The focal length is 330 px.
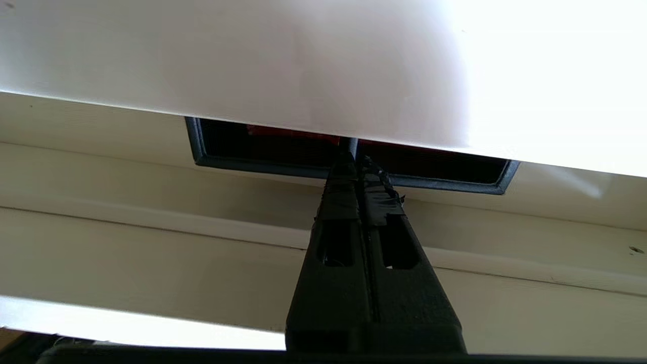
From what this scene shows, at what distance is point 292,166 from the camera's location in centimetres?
15.6

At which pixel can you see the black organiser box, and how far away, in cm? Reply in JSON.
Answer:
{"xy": [283, 164], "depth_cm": 15.6}

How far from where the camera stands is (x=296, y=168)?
0.15 metres
